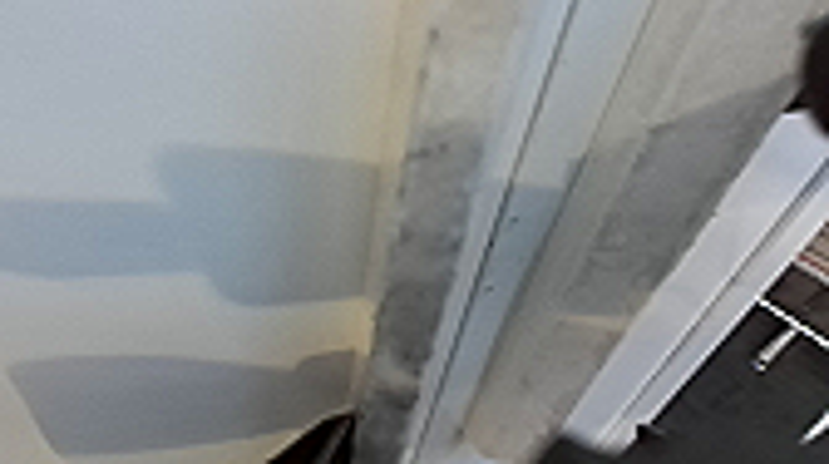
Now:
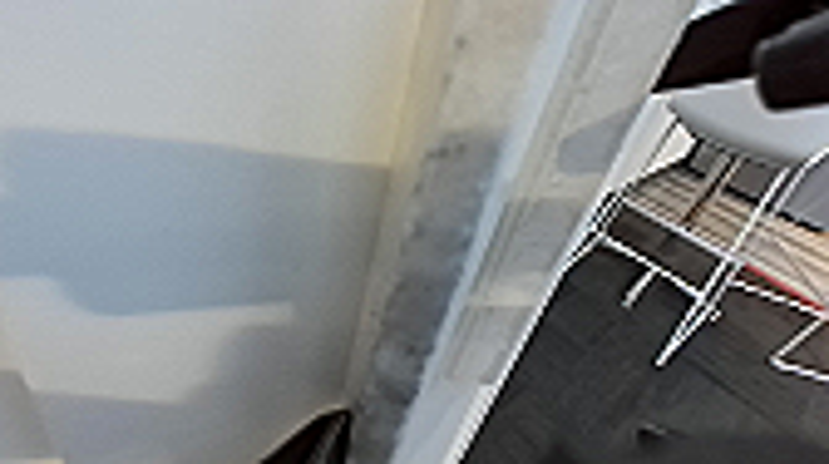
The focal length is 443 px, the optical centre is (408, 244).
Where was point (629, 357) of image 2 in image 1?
[759, 429]
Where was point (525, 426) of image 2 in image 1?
out of view
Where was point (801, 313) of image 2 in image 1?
out of view
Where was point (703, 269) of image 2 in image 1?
out of view
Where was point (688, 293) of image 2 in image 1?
out of view
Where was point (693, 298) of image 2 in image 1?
out of view
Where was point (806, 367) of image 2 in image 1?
out of view
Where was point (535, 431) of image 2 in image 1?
out of view
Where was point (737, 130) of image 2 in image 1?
out of view
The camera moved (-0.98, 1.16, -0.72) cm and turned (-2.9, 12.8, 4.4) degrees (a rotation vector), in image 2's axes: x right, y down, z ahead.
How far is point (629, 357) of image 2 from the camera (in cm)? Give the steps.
Same point in image 1: (759, 429)
Lens distortion: small
Without the rotation = (759, 429) rotated by (2.9, -12.8, -4.4) degrees = (626, 361)
Disparity in y = 361 − 357 = 4 px, too small to triangulate
Estimated depth ≈ 153.9 cm
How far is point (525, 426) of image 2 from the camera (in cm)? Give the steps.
Same point in image 1: out of view, so can't triangulate
Estimated depth ≈ 124.9 cm
